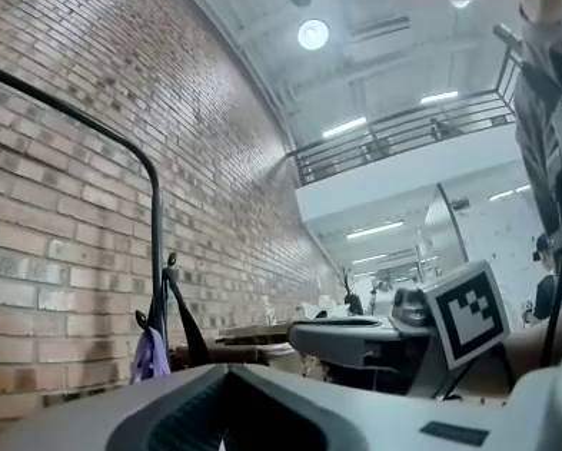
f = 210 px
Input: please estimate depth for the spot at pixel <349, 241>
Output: Approx. 525.9 centimeters.
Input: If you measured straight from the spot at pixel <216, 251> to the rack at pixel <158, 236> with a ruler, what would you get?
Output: Approx. 64.6 centimeters.
